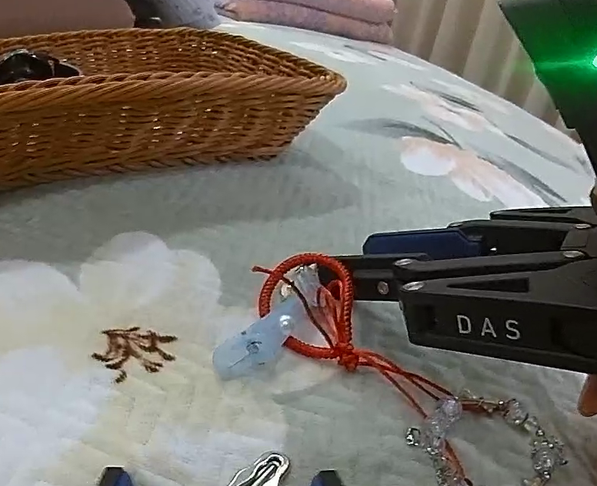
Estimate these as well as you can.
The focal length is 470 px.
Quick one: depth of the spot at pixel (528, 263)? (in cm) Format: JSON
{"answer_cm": 14.3}
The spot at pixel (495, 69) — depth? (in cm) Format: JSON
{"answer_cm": 184.4}
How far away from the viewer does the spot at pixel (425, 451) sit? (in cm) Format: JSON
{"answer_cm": 14.5}
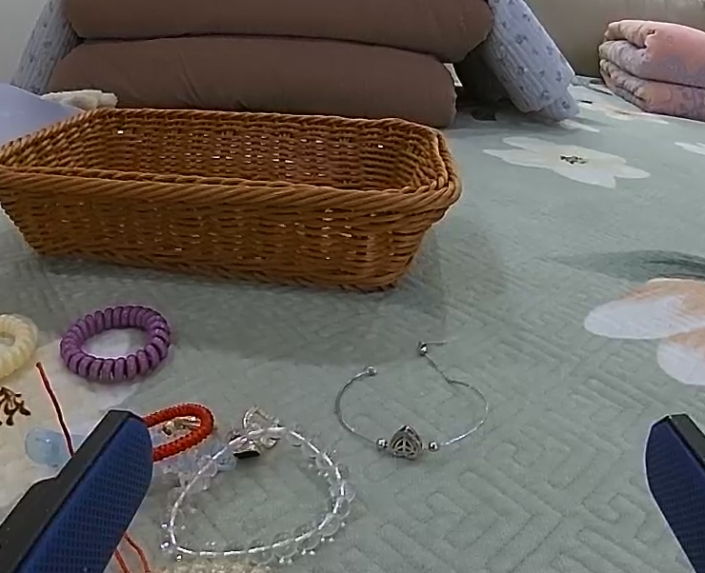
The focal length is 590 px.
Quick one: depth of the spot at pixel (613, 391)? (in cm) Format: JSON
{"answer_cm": 24.2}
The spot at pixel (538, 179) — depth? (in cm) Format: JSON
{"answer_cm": 55.0}
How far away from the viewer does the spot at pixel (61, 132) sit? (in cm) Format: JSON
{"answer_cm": 38.3}
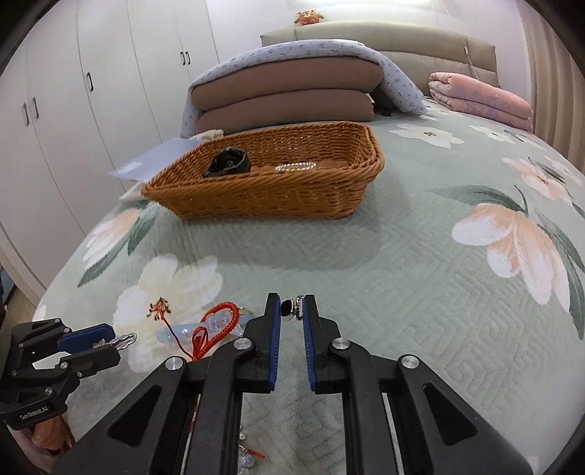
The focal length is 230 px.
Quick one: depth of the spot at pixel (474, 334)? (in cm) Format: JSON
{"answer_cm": 10.8}
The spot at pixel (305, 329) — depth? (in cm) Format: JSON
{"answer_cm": 9.6}
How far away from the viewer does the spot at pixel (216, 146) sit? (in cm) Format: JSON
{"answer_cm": 35.7}
